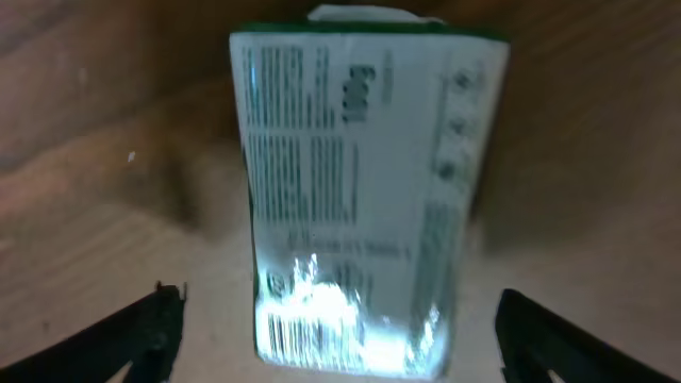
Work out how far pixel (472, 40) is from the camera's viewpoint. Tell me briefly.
Somewhere near 0.064 metres.
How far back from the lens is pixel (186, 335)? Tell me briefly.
Around 0.130 metres.
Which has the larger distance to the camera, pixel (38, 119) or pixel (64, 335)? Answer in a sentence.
Pixel (64, 335) is the farther one.
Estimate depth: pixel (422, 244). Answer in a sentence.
It's 0.078 metres away.
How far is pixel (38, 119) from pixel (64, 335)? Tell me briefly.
roughly 0.086 metres
